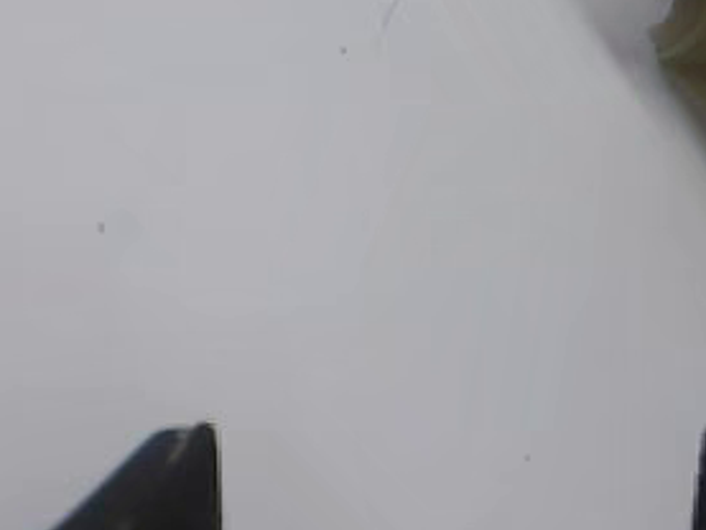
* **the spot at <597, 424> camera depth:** 39.1 cm
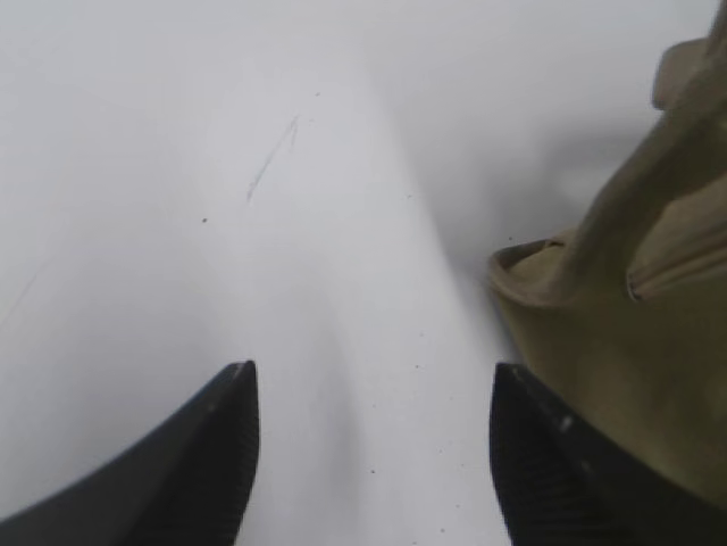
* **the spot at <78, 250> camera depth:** 22.4 cm
